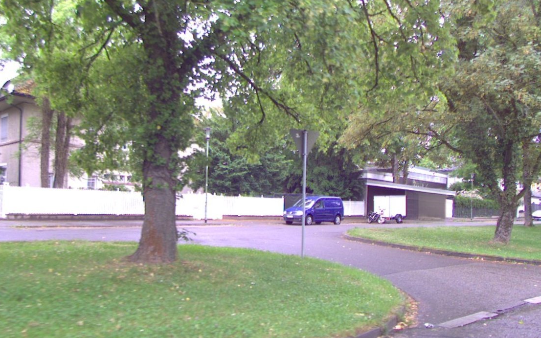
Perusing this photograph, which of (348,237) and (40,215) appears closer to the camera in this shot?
(348,237)

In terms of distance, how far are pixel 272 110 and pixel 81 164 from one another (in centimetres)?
517

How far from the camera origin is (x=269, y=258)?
35.7 ft

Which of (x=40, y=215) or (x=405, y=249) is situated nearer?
(x=405, y=249)

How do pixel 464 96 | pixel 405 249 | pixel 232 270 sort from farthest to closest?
pixel 464 96
pixel 405 249
pixel 232 270

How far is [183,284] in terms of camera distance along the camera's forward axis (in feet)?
23.9

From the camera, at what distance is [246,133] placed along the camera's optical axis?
12.6 m

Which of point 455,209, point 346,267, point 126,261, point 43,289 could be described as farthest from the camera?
point 455,209

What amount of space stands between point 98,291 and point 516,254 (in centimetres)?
1310

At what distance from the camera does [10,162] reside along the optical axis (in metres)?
30.1

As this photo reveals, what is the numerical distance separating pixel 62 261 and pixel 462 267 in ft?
31.5

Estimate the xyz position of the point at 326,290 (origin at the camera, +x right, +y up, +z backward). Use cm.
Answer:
(89, -186, -767)

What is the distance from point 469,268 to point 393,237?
18.3 ft

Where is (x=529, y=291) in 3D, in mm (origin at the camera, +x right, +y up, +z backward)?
(4987, -2301, -9595)

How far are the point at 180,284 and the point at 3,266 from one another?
289 centimetres

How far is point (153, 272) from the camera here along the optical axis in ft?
25.3

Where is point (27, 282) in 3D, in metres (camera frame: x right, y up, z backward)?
(-3.42, -1.53, -6.50)

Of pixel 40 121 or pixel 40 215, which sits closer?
pixel 40 215

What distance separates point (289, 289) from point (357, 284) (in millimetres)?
1628

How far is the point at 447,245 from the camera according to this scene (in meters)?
16.4

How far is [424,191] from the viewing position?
54.9 meters

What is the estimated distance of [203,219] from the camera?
2957 centimetres

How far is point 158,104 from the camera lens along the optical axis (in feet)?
27.5
